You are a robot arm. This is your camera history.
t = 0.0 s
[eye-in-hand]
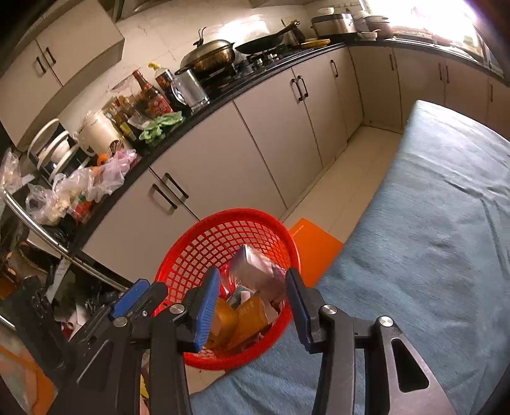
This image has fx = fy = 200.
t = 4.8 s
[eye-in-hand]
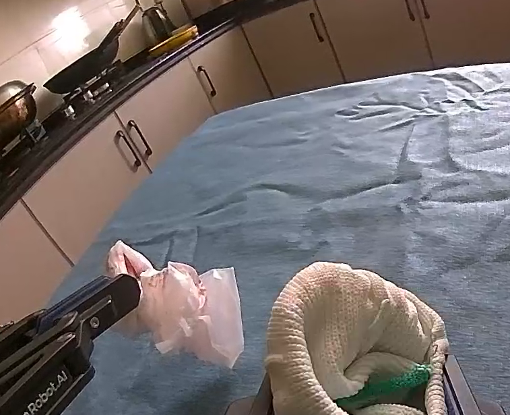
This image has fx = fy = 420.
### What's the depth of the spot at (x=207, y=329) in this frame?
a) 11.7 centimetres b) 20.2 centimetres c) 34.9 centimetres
b

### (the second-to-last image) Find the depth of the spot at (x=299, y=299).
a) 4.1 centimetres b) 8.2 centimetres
b

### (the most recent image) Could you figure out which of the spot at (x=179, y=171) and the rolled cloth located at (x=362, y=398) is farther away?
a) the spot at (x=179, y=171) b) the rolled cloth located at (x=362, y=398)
a

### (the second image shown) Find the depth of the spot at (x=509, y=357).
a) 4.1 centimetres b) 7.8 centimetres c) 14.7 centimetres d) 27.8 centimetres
c

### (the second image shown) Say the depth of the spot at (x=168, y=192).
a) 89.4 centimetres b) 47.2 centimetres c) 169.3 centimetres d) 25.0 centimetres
b

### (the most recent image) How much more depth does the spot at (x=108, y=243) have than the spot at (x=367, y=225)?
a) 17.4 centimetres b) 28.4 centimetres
a

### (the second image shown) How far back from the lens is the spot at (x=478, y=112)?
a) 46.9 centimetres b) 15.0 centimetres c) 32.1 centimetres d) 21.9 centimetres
c

